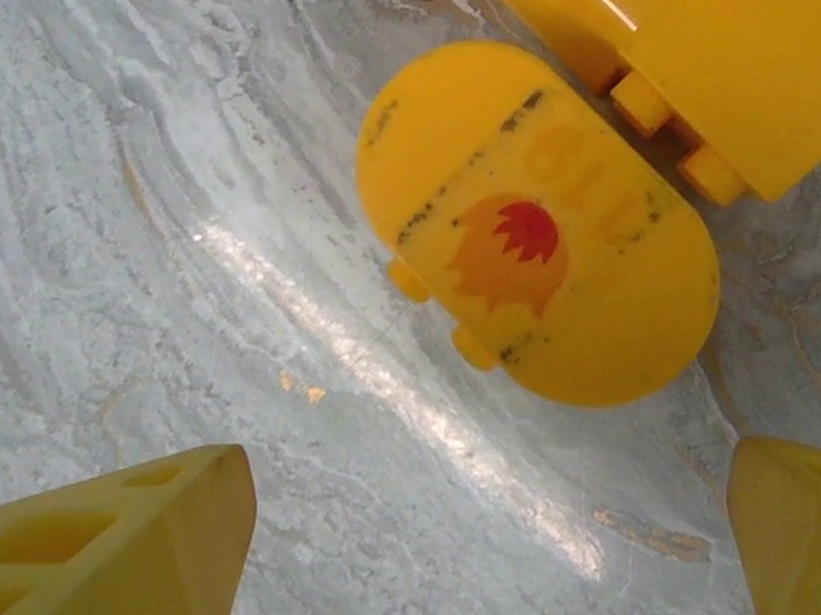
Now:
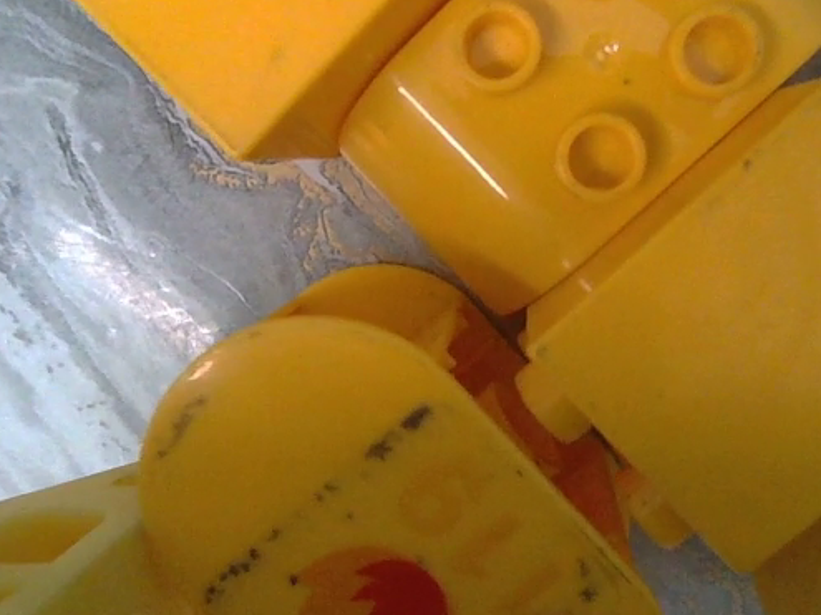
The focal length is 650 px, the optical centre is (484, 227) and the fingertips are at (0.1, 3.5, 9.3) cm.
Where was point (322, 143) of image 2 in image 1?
out of view
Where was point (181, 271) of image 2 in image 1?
[368, 83]
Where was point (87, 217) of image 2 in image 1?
[304, 49]
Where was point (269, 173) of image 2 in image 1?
[431, 6]
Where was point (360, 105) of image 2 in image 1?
out of view
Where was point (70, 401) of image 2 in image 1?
[288, 185]
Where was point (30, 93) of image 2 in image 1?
out of view
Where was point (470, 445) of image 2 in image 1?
[569, 115]
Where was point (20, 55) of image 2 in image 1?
out of view
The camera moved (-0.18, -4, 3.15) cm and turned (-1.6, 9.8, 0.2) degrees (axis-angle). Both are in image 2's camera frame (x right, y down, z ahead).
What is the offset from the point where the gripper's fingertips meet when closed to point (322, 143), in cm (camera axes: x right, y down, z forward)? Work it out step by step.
In image 1: out of view, so can't triangulate
Depth by eye ≈ 7.7 cm
Right of the camera = (x - centre x) · depth / focal length = (322 - 484) · 7.7 / 650 = -1.9 cm
Down from the camera = (y - centre y) · depth / focal length = (143 - 227) · 7.7 / 650 = -1.0 cm
Offset = (right, down, depth) - fingertips = (-1.9, -1.0, 7.7) - (0.1, 3.5, 9.3) = (-2.0, -4.5, -1.6) cm
Is that point where the fingertips would close? no
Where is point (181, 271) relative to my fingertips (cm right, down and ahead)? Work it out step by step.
In image 1: (368, 83)
Lens distortion: small
Without the rotation = (368, 83) rotated by (1.6, -9.8, -0.2) degrees = (247, 57)
Shift in y = 57 - 271 = -214 px
Pixels from centre = 57 - 227 = -170 px
Depth = (focal length · move down - pixels from centre · move ahead) / shift = (650 · (-4) - (-170) · 3.15) / (-214) = (-2600 - (-535.5)) / (-214) = -2064.5 / (-214) = 9.6 cm
Right of the camera = (x - centre x) · depth / focal length = (181 - 484) · 9.6 / 650 = -4.5 cm
Down from the camera = (y - centre y) · depth / focal length = (271 - 227) · 9.6 / 650 = 0.6 cm
Offset = (right, down, depth) - fingertips = (-4.5, 0.6, 9.6) - (0.1, 3.5, 9.3) = (-4.6, -2.9, 0.3) cm
Is that point where the fingertips would close? no
